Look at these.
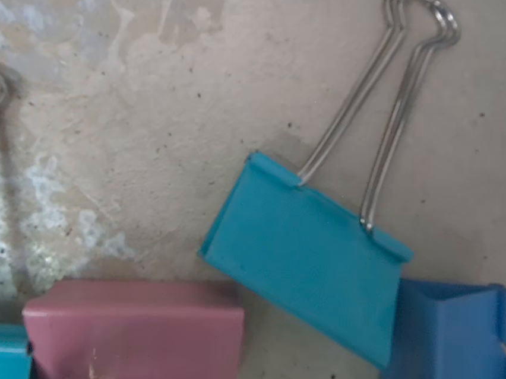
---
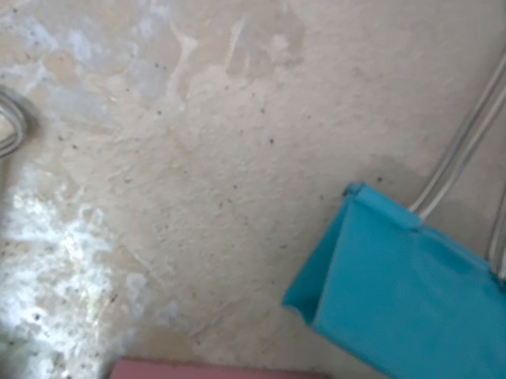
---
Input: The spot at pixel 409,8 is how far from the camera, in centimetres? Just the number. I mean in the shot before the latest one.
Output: 12.7
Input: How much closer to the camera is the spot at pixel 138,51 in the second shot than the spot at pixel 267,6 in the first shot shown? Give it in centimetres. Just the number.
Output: 2.4
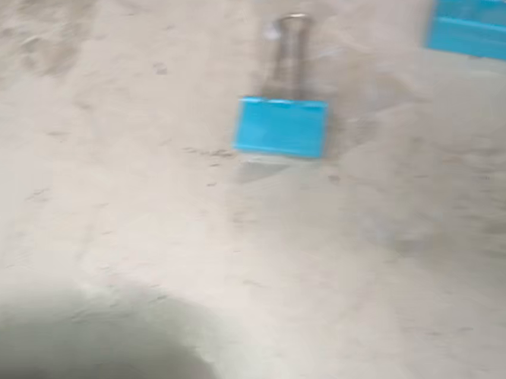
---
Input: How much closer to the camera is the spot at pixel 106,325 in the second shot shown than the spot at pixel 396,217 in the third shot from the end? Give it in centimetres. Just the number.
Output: 3.1
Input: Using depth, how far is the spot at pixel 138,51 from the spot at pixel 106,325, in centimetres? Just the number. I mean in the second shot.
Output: 6.4
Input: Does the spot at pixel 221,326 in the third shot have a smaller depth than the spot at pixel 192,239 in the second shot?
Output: No.
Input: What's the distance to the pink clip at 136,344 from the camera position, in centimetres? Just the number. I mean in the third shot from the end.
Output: 9.5
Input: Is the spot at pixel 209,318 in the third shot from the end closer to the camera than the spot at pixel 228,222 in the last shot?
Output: Yes.
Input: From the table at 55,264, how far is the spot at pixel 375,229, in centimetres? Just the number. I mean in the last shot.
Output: 21.0
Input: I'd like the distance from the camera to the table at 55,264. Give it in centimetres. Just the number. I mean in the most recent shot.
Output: 26.3
